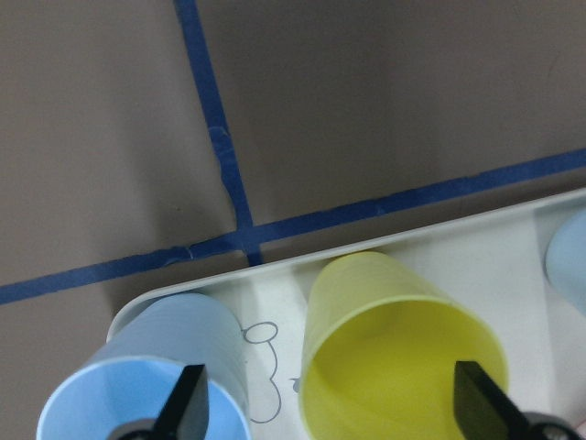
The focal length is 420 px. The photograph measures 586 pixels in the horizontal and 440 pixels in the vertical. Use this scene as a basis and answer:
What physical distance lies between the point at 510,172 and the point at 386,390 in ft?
0.427

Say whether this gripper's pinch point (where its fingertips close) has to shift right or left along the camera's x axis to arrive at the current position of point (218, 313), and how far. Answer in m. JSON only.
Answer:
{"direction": "left", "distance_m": 0.051}

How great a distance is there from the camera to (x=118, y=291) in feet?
0.756

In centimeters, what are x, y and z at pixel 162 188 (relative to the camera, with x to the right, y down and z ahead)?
(-7.0, -1.6, 21.9)

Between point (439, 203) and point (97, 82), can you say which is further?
point (439, 203)

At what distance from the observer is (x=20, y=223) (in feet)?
0.720

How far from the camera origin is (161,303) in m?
0.211

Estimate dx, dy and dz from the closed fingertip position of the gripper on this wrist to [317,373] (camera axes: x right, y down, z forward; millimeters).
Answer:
(-3, 13, 35)

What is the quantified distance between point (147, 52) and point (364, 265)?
0.479ft

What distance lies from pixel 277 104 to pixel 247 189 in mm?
46

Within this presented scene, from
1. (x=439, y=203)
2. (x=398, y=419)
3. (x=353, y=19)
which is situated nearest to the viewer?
(x=398, y=419)

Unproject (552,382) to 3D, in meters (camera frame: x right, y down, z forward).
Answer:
(0.154, 0.098, 0.254)

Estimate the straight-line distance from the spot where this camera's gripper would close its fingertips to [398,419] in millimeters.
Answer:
48

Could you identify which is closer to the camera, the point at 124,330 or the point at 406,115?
the point at 124,330

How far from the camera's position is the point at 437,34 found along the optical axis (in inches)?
8.22

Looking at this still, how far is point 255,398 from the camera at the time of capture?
24.7 cm

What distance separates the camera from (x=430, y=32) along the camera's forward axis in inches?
8.21

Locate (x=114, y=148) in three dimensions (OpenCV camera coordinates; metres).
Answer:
(-0.092, -0.036, 0.213)

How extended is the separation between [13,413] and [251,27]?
252mm

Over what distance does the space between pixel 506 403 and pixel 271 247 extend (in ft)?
0.453

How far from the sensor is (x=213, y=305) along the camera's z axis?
0.217 metres

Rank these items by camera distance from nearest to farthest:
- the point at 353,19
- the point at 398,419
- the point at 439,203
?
1. the point at 398,419
2. the point at 353,19
3. the point at 439,203

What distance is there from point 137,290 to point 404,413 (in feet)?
0.488

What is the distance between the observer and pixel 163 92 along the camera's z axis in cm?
20.8

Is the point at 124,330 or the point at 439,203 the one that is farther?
the point at 439,203

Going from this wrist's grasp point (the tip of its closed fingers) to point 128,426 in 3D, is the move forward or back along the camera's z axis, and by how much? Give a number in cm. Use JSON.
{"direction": "back", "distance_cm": 4.0}

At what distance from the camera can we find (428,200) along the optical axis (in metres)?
0.227
